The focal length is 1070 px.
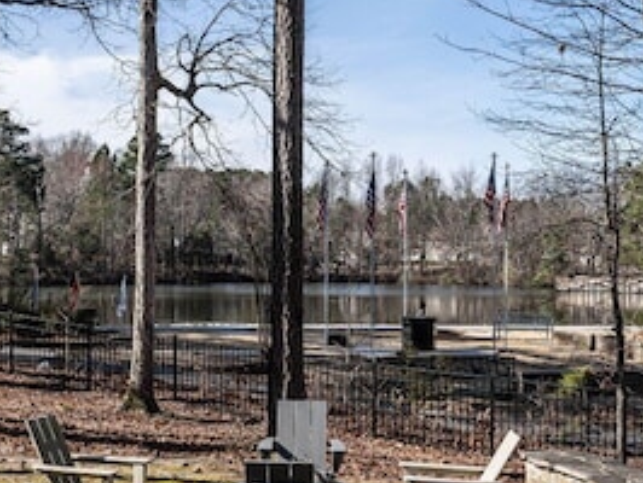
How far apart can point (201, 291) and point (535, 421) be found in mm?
53651

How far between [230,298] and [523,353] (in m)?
33.5

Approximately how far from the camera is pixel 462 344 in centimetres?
3036

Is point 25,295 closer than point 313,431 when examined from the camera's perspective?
No

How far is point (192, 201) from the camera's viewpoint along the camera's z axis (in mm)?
77710

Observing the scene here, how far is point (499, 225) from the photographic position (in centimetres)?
2263

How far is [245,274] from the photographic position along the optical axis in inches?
3058

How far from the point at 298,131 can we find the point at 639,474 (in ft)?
17.2

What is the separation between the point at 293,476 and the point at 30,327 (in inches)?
577

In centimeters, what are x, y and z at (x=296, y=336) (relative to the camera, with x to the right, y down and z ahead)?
(-28, 104, 1164)

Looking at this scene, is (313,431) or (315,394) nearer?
(313,431)

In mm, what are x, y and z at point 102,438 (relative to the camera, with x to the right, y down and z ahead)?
(-2353, 2120, 11367)

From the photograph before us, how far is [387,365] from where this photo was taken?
1589 centimetres

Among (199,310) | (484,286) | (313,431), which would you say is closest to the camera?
(313,431)

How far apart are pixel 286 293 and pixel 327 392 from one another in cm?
479

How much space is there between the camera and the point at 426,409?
15.7 m

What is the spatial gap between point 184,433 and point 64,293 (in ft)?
151

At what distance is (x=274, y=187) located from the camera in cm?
1192

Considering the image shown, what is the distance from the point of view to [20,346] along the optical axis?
70.9 feet

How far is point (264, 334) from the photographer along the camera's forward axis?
23027 mm

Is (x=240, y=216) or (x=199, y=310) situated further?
(x=199, y=310)

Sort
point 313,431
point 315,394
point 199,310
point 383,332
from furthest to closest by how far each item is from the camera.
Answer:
point 199,310 → point 383,332 → point 315,394 → point 313,431

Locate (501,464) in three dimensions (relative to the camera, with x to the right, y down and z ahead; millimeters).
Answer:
(1254, 1567, 7516)
